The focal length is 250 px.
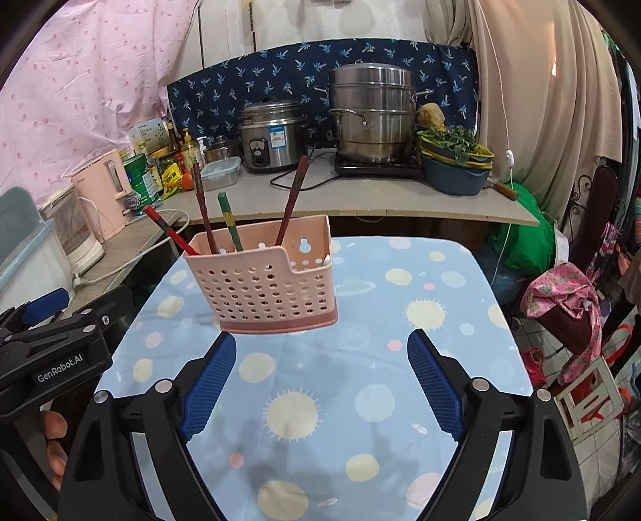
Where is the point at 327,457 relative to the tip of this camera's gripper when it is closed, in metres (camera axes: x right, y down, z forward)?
(0.004, 0.165, 0.083)

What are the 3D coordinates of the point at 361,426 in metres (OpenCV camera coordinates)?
(0.044, 0.175, 0.235)

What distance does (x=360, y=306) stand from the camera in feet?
1.243

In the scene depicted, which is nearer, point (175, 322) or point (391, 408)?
point (391, 408)

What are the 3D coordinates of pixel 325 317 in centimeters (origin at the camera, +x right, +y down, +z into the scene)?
(0.5, 6.9, 35.2)

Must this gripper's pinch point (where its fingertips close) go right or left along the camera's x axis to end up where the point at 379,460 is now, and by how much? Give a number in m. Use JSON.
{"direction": "right", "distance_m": 0.060}

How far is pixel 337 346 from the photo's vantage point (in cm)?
32.6

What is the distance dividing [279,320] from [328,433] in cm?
16.9

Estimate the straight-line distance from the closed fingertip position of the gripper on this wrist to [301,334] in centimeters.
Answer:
22.8

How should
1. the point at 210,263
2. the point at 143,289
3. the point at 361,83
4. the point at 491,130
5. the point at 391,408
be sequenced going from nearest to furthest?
1. the point at 391,408
2. the point at 210,263
3. the point at 361,83
4. the point at 143,289
5. the point at 491,130

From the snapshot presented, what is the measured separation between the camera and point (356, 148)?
69.4 centimetres

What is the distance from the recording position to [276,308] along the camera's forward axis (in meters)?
0.327

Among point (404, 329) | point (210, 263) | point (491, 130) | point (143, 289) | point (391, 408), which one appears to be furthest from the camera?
point (491, 130)

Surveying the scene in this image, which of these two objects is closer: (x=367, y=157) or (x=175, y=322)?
(x=175, y=322)

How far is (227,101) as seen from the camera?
0.897 m

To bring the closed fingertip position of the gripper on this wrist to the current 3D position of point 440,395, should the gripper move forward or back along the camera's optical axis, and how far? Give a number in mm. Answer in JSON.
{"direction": "back", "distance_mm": 56}

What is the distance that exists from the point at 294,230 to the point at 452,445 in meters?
0.332

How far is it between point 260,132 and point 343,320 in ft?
2.272

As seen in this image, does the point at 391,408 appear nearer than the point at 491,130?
Yes

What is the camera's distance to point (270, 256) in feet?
0.896

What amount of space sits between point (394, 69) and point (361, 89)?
119 mm

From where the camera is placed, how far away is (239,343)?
34.3 cm

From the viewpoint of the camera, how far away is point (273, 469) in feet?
0.664

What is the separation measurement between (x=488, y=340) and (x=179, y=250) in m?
0.828

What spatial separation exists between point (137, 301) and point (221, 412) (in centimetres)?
53.7

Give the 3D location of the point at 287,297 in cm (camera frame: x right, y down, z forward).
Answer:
(-4.5, 3.6, 31.6)

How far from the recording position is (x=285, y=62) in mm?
760
